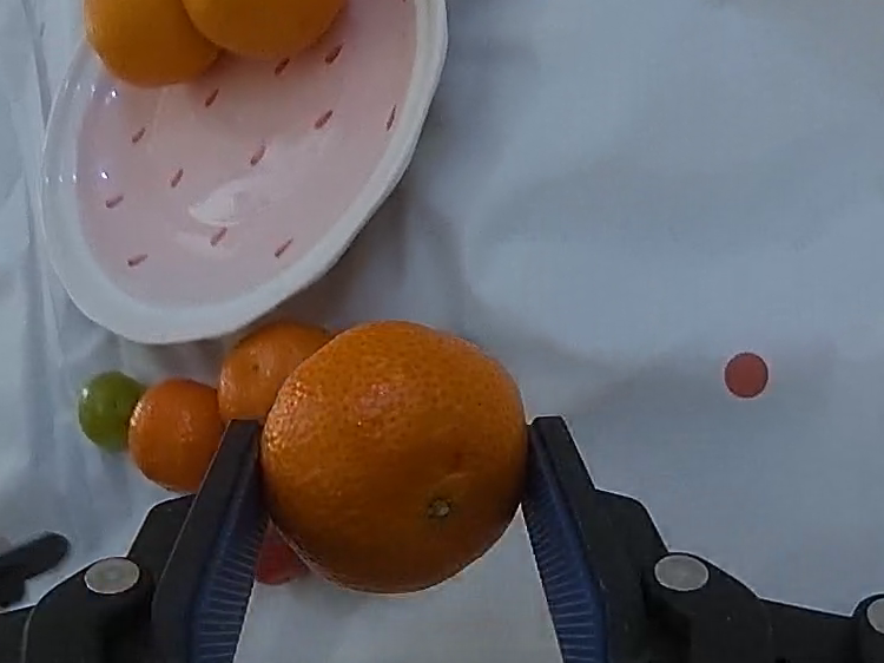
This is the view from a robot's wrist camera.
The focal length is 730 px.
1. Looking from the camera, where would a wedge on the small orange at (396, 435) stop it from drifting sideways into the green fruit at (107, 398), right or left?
Left.
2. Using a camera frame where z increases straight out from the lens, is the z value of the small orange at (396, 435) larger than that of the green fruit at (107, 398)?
No.
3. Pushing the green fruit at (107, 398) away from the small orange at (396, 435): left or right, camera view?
Left.
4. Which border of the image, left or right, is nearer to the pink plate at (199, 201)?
Left.
